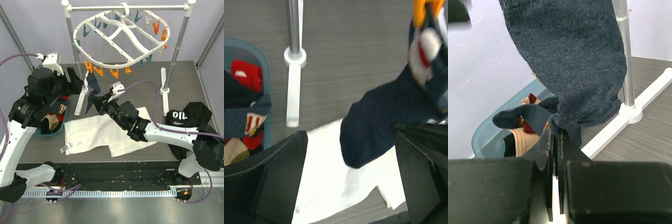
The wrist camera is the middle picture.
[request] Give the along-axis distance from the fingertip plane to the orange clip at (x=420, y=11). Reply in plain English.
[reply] Counting only the direction the gripper points, the orange clip at (x=420, y=11) is ahead of the jaw tips by 7.7 centimeters.
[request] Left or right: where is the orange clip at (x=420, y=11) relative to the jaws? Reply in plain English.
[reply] Relative to the end effector, the orange clip at (x=420, y=11) falls on the right.
